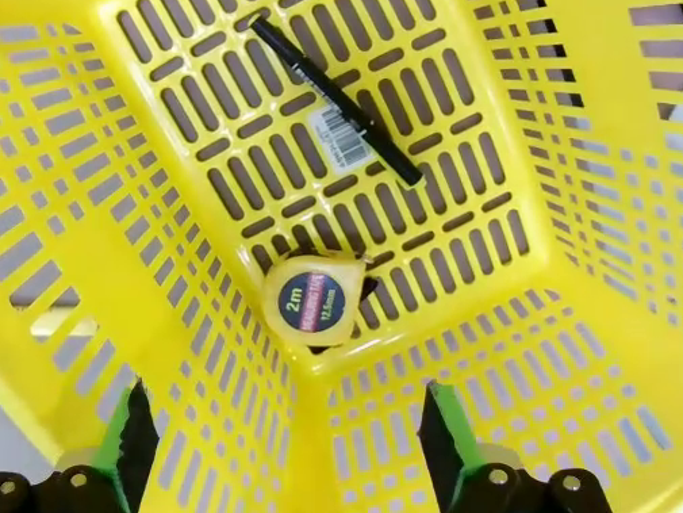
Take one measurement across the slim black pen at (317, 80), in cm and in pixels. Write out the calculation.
Real size ≈ 12.6 cm
Edge pixels: (255, 18), (419, 180)
Apparent size = √((419 - 255)² + (180 - 18)²) = 231 px
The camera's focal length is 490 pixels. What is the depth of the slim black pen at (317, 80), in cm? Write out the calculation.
Depth = focal length · real size / apparent size = 490 · 12.6 / 231 = 26.7 cm
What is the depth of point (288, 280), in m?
0.28
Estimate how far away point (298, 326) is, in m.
0.29
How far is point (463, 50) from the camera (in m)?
0.25
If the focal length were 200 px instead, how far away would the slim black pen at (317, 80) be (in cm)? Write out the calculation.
Depth = focal length · real size / apparent size = 200 · 12.6 / 231 = 10.9 cm
